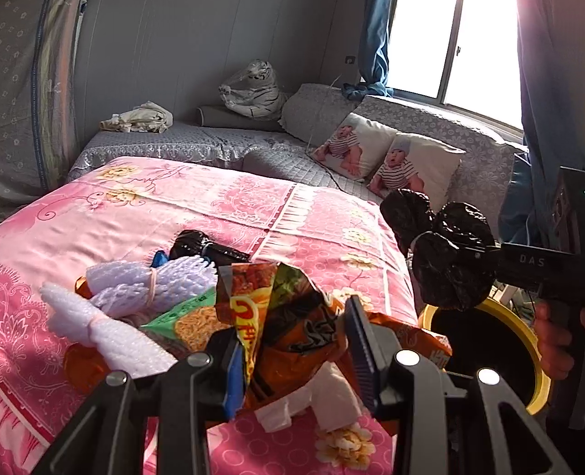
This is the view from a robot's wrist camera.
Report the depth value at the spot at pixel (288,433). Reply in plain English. About 17.3 centimetres from the camera.
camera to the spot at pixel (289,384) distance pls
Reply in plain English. Depth: 10.5 centimetres.
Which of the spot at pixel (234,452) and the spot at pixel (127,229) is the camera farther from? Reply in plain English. The spot at pixel (127,229) is further away.
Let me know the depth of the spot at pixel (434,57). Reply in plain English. It's roughly 154.8 centimetres from the lens.
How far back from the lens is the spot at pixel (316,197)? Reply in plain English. I'd estimate 58.8 centimetres.
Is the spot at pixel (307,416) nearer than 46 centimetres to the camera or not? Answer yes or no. Yes
